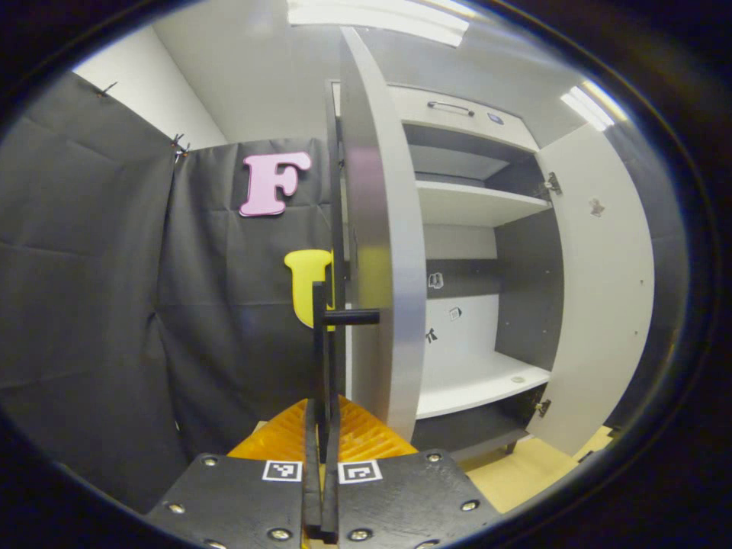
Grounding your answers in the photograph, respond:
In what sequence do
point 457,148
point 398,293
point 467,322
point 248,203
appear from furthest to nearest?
point 248,203 → point 467,322 → point 457,148 → point 398,293

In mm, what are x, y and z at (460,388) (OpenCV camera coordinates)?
(256, 321, 529)

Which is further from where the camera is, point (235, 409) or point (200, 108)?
point (200, 108)

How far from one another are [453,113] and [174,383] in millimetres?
1428

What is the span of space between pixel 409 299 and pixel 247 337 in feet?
2.92

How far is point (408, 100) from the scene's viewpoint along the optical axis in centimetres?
41.9

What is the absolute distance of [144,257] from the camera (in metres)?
0.63

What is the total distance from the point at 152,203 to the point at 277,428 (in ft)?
3.56

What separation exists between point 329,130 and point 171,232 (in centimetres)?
82.7

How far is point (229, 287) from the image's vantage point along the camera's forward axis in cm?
82.2

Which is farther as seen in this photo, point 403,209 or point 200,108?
point 200,108

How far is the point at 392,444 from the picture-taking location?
81mm

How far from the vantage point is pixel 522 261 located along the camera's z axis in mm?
641

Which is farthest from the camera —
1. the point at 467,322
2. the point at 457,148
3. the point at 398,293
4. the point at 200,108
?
the point at 200,108

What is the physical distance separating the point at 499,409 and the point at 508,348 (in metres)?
0.26

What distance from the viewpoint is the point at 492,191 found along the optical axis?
17.82 inches

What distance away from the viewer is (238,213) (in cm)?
86.6

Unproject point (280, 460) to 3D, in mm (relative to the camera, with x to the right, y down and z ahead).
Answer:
(-28, 82, 63)

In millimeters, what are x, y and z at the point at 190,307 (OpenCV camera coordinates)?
(-674, 148, 759)

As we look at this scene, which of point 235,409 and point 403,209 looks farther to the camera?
point 235,409

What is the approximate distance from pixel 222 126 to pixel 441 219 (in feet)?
9.43

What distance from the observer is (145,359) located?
54.8cm

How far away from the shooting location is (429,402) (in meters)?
0.47
